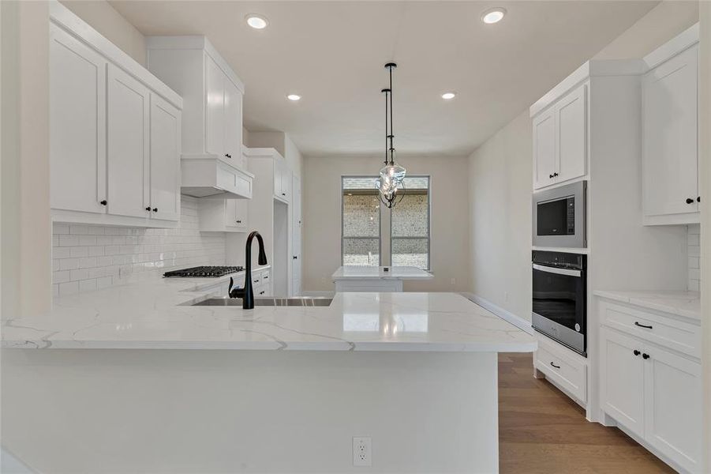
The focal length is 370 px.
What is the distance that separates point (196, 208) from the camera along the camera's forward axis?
3.75m

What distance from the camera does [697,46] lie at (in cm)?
200

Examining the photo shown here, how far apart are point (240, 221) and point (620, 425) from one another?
3.91 m

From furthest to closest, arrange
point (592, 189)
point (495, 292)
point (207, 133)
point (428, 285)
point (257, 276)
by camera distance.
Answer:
point (428, 285)
point (495, 292)
point (257, 276)
point (207, 133)
point (592, 189)

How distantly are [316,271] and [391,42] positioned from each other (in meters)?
4.98

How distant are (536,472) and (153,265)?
9.83ft

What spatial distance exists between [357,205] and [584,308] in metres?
5.24

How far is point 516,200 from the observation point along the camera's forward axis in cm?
507

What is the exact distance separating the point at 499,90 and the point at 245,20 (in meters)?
2.73

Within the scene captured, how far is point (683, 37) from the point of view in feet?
6.77

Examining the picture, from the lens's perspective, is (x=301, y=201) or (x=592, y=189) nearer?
(x=592, y=189)

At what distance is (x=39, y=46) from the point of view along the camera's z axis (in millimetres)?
1606

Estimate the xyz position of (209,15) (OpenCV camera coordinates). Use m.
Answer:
(-1.06, -1.61, 2.66)

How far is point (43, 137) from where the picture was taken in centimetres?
160

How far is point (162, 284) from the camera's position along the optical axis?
255 cm

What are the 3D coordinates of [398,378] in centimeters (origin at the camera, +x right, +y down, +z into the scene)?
(17, 56, 144)

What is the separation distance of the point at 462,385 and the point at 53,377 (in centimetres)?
160

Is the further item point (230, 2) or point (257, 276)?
point (257, 276)

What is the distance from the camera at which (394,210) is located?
24.2ft

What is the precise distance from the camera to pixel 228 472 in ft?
4.74

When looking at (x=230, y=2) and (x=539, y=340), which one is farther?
(x=539, y=340)

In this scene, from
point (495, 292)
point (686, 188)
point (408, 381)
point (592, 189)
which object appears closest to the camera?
point (408, 381)

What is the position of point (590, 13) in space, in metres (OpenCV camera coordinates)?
(1.69, -1.60, 2.63)
